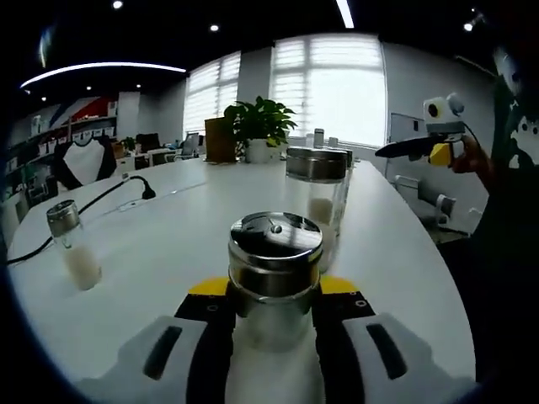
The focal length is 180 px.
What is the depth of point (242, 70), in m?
2.43
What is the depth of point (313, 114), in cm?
222.0
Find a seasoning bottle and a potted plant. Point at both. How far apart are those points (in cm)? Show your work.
Seasoning bottle: at (315, 170), depth ≈ 12.9 cm
Potted plant: at (258, 125), depth ≈ 83.9 cm
Difference in the image plane ≈ 37.1 cm
Depth difference = 83.9 − 12.9 = 71.0 cm
Total distance = √(difference in the image plane² + depth difference²) = √(37.1² + 71.0²) = 80.1 cm
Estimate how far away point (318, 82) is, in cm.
203.0
